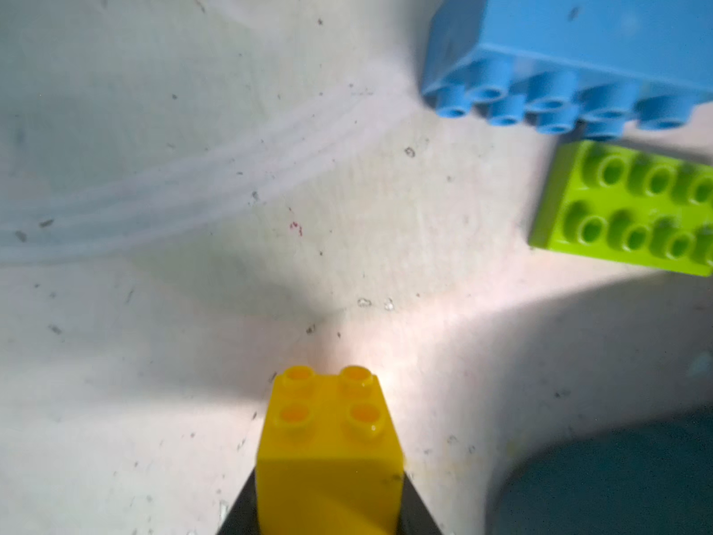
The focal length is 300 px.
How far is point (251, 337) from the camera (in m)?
0.104
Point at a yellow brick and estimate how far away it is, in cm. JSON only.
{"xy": [331, 458], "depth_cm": 6.3}
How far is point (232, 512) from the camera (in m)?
0.069
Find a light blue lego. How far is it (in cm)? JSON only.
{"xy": [601, 63], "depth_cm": 6.6}
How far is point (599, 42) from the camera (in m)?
0.064
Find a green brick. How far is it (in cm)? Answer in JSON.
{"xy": [631, 207], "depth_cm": 9.6}
